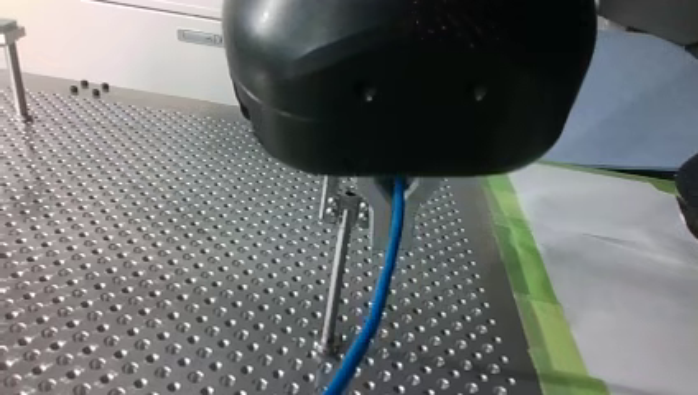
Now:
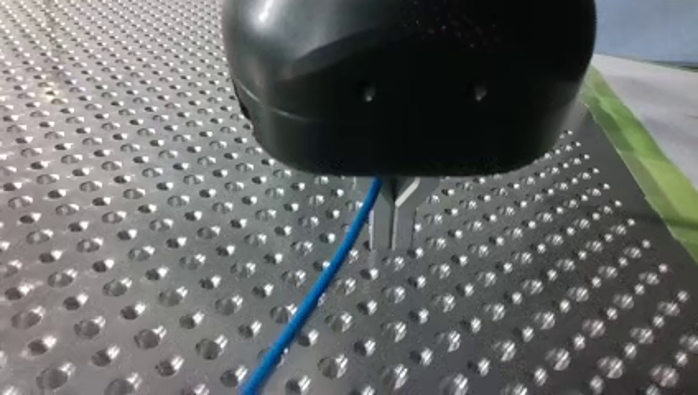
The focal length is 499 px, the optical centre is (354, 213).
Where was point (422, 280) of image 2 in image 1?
out of view
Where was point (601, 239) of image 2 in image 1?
out of view
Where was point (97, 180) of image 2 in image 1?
[85, 382]
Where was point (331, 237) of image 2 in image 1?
out of view
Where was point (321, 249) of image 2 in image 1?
out of view
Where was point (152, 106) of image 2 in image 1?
[127, 286]
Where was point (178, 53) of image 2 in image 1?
[149, 213]
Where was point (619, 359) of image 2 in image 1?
out of view
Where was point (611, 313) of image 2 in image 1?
out of view
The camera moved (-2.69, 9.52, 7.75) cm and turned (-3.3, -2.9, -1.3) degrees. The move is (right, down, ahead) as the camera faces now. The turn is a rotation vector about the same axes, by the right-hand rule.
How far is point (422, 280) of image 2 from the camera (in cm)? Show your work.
Match in image 1: out of view, so can't triangulate
Estimated depth ≈ 20.8 cm
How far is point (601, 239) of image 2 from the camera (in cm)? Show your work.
Match in image 1: out of view, so can't triangulate
Estimated depth ≈ 25.7 cm
